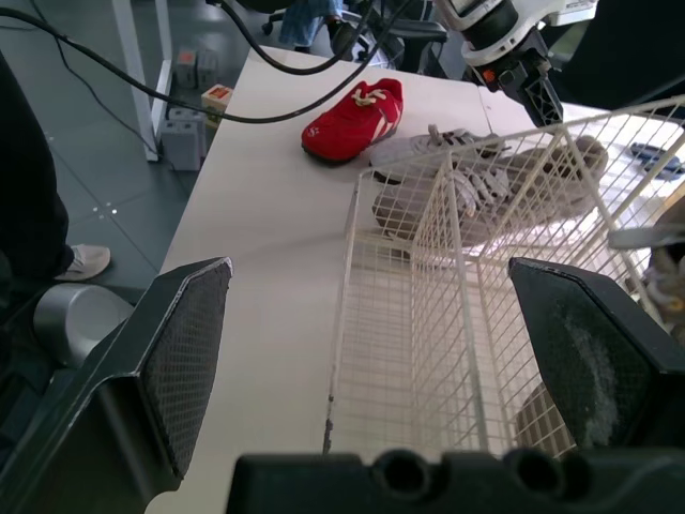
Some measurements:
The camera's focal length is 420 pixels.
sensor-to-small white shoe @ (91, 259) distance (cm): 114.5
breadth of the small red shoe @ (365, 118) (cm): 7.0
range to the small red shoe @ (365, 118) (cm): 51.0
